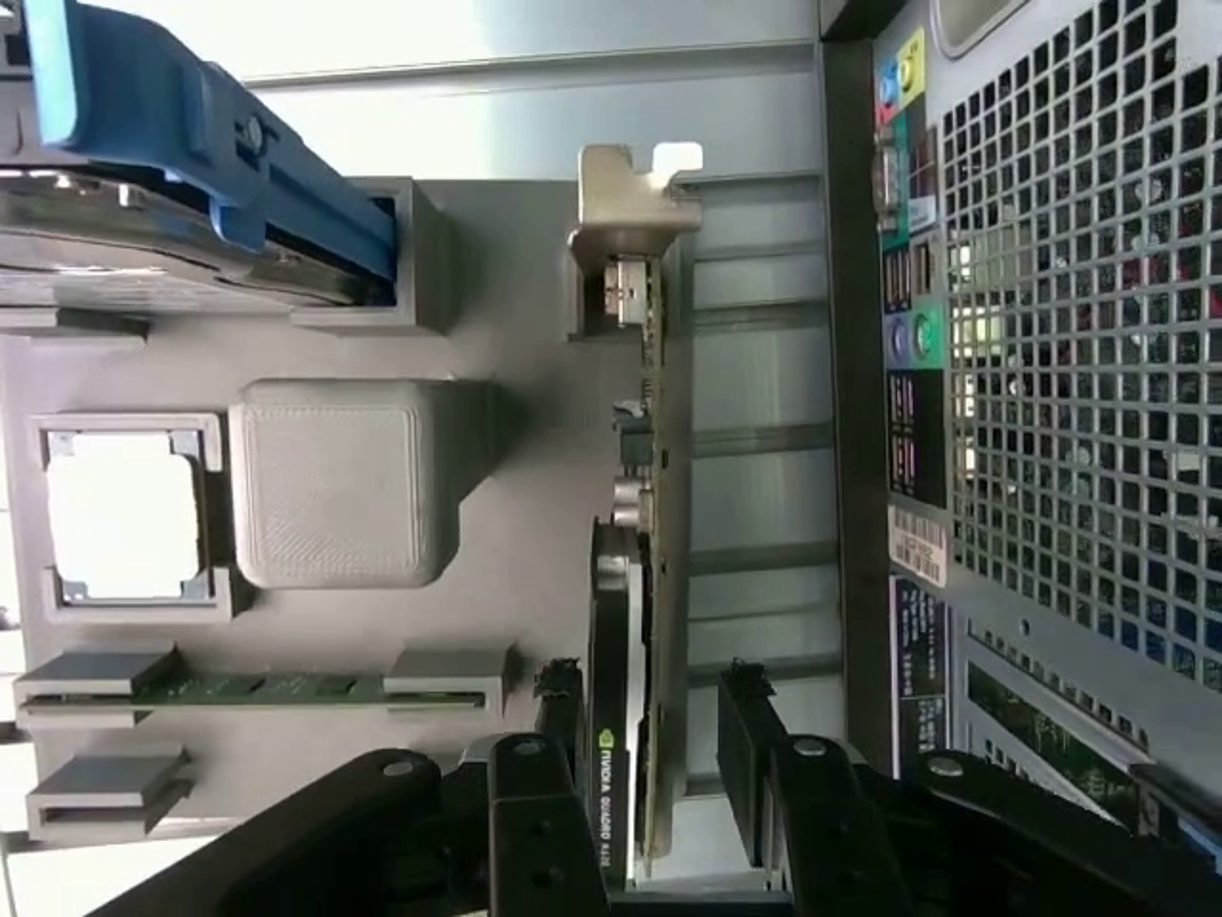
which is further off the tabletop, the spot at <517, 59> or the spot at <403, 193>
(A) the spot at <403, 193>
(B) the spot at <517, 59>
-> (A) the spot at <403, 193>
